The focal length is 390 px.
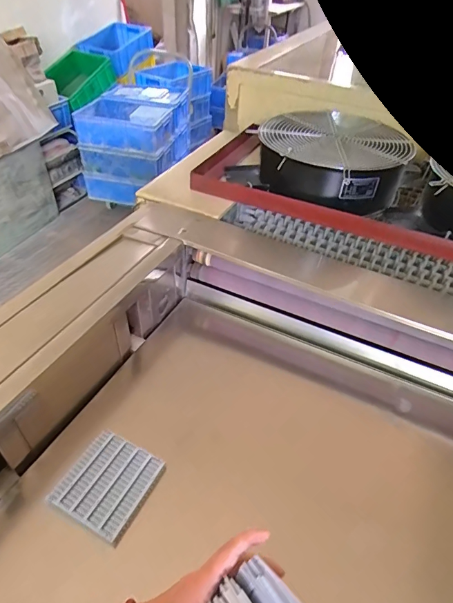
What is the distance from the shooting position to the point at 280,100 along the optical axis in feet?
3.399

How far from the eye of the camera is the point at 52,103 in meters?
2.319

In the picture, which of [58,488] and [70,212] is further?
[70,212]

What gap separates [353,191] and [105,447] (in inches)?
24.73

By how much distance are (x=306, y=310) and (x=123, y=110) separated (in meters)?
2.226

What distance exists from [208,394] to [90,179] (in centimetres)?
189.7

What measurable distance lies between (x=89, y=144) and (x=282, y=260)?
1.741 metres

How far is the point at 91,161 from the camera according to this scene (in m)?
2.212

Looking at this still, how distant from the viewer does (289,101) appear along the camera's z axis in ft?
3.369

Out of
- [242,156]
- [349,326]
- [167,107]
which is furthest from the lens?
[167,107]

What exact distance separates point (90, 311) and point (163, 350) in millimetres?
259

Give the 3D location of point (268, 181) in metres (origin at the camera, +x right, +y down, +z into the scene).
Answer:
(0.089, -0.256, 0.845)

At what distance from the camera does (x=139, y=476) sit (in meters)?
0.514

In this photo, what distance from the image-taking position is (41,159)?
91.87 inches

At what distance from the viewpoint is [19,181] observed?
2159 millimetres

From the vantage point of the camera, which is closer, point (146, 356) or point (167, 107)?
point (146, 356)

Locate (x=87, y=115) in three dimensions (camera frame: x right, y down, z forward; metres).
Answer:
(-0.770, -1.030, 2.185)

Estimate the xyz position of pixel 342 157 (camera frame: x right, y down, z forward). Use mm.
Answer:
(225, -279, 764)

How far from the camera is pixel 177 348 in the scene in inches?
32.56

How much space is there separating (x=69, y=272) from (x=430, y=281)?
2.216 feet

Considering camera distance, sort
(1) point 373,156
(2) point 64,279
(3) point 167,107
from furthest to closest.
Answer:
1. (3) point 167,107
2. (1) point 373,156
3. (2) point 64,279

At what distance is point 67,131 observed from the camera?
2505 mm
